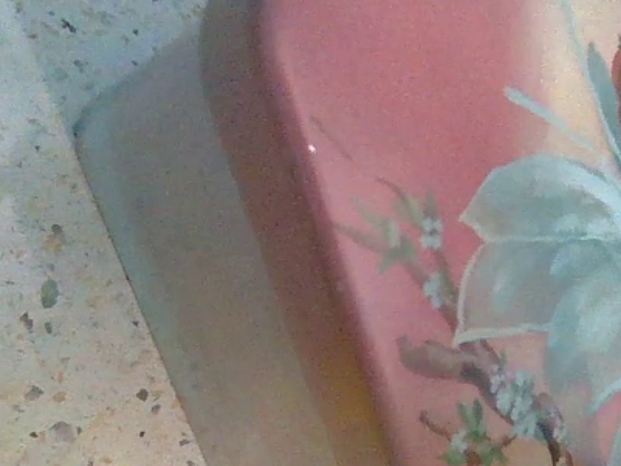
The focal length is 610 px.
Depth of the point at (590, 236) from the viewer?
8.2 cm.
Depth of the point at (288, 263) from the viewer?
6.7 cm.
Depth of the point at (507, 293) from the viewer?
7.3 cm.
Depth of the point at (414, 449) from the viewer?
6.4 cm.
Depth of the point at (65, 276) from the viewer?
12.6 cm.
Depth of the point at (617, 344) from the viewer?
8.6 cm.
